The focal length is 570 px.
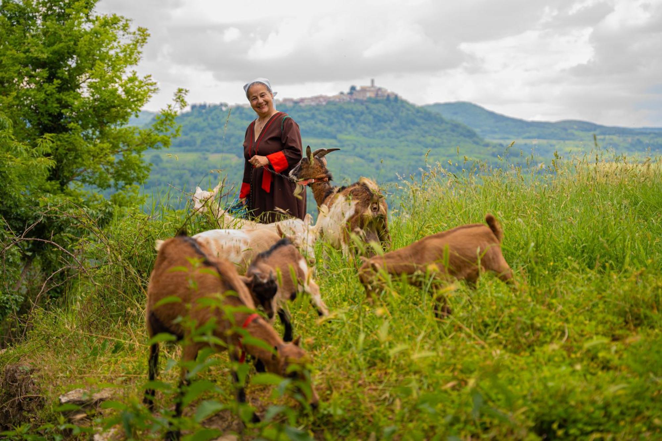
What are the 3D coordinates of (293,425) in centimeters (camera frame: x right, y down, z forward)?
(-16, 88, 245)

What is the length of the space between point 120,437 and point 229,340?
1.52 meters

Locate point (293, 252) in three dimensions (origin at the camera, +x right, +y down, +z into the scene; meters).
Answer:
(-0.27, 0.22, 4.03)

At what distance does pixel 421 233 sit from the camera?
6.05m

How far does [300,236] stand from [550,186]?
4.01 meters

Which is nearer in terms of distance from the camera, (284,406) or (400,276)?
(284,406)

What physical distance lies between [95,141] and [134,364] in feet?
65.7

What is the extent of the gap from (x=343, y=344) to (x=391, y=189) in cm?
382

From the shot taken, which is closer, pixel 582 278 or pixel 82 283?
pixel 582 278

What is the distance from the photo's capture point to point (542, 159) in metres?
8.70

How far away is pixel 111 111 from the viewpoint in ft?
76.5

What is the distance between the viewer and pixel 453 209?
6.91 metres

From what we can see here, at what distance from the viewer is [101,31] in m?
22.6

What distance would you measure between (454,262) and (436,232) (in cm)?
252

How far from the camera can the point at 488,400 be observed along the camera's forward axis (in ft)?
9.64

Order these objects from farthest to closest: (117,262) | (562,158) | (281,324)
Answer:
1. (562,158)
2. (117,262)
3. (281,324)

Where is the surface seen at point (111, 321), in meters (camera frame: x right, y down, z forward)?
(-2.26, 1.04, 5.89)

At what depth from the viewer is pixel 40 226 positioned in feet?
60.7

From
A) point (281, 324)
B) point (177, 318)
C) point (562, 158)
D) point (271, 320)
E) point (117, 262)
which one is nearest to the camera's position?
point (177, 318)

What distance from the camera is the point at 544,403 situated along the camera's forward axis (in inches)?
113

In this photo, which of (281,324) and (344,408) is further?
(281,324)

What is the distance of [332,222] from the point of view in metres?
5.53

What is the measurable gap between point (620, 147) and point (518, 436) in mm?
12303
